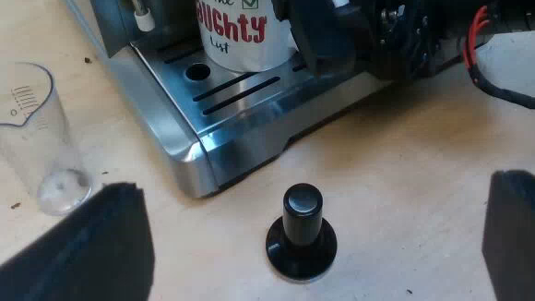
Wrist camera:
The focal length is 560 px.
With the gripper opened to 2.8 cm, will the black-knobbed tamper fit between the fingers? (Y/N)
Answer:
N
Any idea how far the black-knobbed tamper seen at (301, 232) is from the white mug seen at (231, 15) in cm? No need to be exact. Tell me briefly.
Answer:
Somewhere around 15 cm.
